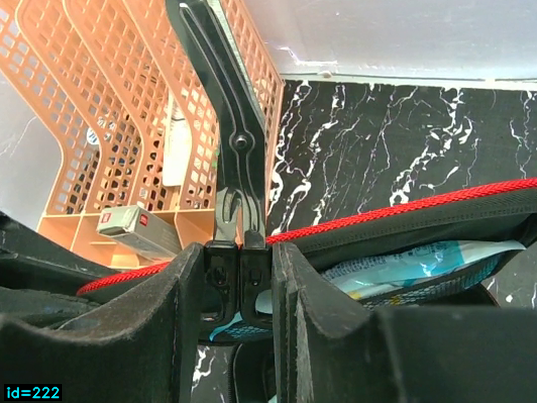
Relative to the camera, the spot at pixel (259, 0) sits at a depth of 55.9 cm.
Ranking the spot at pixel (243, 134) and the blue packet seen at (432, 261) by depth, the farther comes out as the blue packet seen at (432, 261).
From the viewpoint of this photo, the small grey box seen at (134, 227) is 43.6 cm away.
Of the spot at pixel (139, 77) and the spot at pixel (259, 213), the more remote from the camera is the spot at pixel (139, 77).
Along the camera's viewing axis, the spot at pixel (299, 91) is 61.6 cm out.
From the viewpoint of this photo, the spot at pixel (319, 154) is 55.3 cm away.
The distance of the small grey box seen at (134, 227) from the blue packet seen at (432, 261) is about 35.4 cm.
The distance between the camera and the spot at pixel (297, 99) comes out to 61.1 cm.
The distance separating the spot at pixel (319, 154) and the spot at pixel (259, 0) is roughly 23.4 cm.
